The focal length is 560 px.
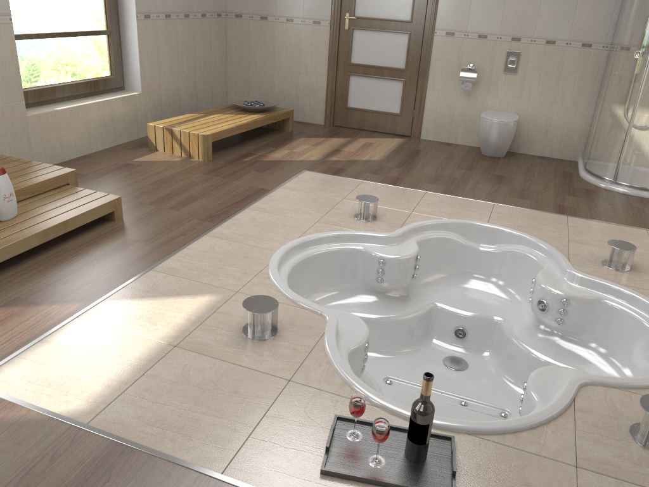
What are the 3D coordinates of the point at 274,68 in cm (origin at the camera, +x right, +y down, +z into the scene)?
(-55, -191, 613)

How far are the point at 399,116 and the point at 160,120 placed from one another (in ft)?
7.94

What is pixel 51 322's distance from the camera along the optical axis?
2343 millimetres

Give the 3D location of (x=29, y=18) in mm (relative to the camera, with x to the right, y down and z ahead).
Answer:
(-2128, -1625, 4054)

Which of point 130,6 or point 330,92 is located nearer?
point 130,6

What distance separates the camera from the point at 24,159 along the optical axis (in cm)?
364

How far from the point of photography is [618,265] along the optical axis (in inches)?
124

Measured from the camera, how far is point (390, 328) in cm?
333

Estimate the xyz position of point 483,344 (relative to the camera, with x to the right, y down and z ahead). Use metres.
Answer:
(0.97, 0.61, 3.43)

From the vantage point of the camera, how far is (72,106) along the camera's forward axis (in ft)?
14.3

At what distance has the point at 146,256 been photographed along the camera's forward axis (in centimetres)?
296

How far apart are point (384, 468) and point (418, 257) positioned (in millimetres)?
1787

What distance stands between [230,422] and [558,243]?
244 cm

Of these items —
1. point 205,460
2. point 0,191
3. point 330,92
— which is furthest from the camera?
point 330,92

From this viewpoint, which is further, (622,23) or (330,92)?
(330,92)

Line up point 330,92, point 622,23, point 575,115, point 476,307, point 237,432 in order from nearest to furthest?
point 237,432 < point 476,307 < point 622,23 < point 575,115 < point 330,92

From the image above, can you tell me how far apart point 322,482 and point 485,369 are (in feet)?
6.23

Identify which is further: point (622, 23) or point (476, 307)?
point (622, 23)

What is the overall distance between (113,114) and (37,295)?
267cm

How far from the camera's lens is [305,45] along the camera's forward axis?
592cm

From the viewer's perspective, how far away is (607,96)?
458cm

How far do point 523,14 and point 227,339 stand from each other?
4310mm

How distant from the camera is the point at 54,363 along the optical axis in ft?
6.89
